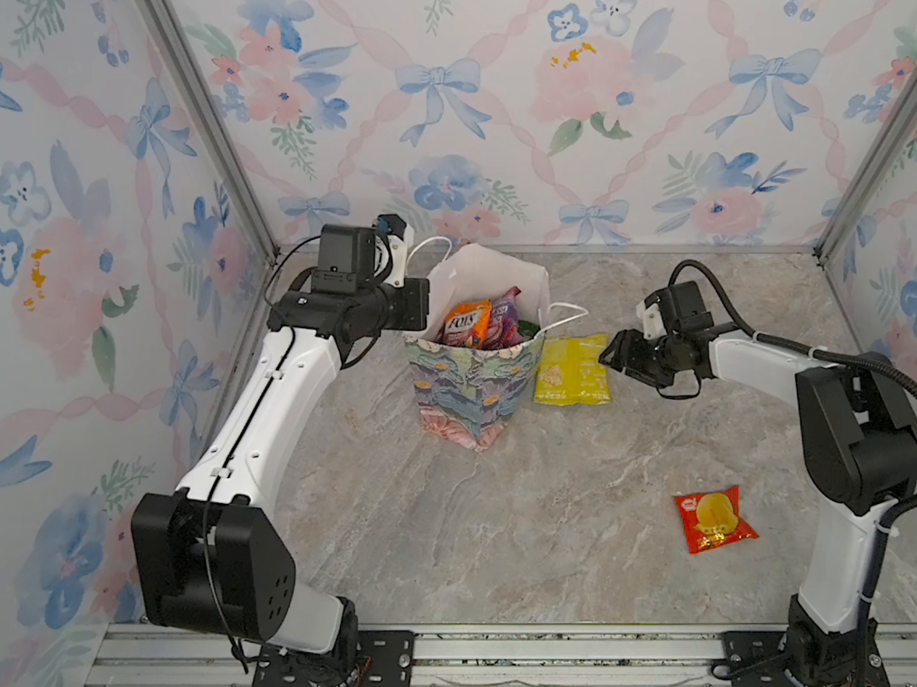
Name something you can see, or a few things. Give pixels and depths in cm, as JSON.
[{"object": "aluminium base rail frame", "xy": [472, 686], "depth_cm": 73.9}]
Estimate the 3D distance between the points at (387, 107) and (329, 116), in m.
0.104
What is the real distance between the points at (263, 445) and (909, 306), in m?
1.056
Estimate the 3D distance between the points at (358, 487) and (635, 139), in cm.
77.2
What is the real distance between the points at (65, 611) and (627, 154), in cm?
107.7
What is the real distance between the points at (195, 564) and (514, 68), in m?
0.828
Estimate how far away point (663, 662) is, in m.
0.767
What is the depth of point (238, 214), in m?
1.146
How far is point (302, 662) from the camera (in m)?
0.689
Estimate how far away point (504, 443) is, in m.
0.956
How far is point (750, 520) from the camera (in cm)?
87.6
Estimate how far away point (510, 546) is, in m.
0.854
